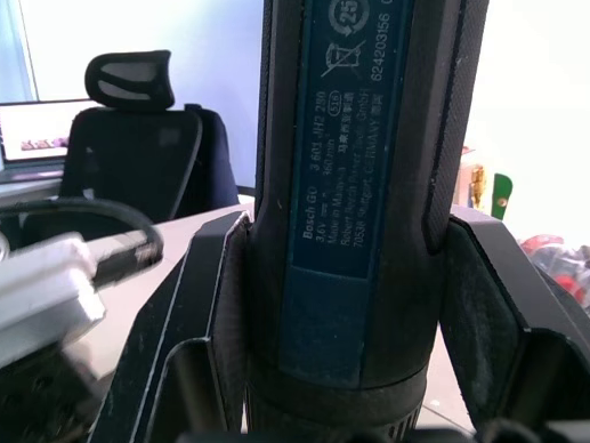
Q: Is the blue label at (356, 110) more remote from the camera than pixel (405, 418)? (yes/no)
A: no
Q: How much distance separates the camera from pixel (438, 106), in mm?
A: around 67 millimetres
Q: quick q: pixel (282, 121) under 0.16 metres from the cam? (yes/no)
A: yes
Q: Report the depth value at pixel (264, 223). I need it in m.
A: around 0.079 metres
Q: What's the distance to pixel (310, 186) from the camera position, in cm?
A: around 7.2 centimetres
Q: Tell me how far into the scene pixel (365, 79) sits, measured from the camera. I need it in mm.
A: around 66 millimetres
